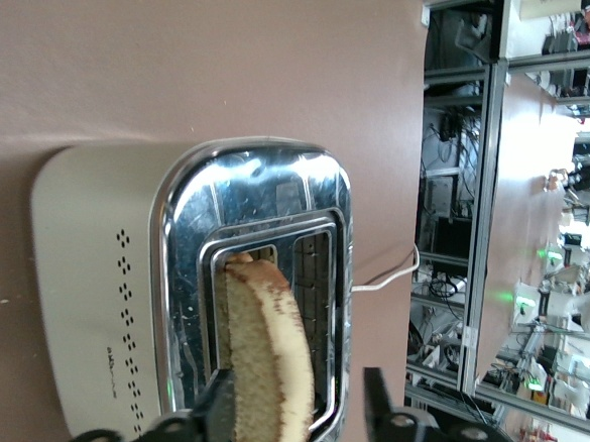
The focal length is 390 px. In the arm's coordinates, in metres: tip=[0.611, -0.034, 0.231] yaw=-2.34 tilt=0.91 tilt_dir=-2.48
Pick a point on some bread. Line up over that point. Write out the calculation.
Bread: pixel (264, 353)
Going straight down, the gripper lands at: (270, 372)
Gap right in the image ≈ 0.002 m
Gap up in the image ≈ 0.007 m
Image right, in the arm's axes = (cos(yaw), sin(yaw)) = (cos(-2.34), sin(-2.34)) = (-0.696, -0.718)
Image up, in the arm's axes = (-sin(yaw), cos(yaw)) = (0.718, -0.696)
Move = gap right · image right + gap up · image up = 0.002 · (-0.696, -0.718) + 0.007 · (0.718, -0.696) = (0.004, -0.006) m
Target = tip + move = (0.611, -0.034) + (0.004, -0.006) = (0.615, -0.040) m
Distance to move = √(0.004² + (-0.006)²) = 0.007 m
Lined up to begin with (within 0.02 m)? 0.007 < 0.02, so yes
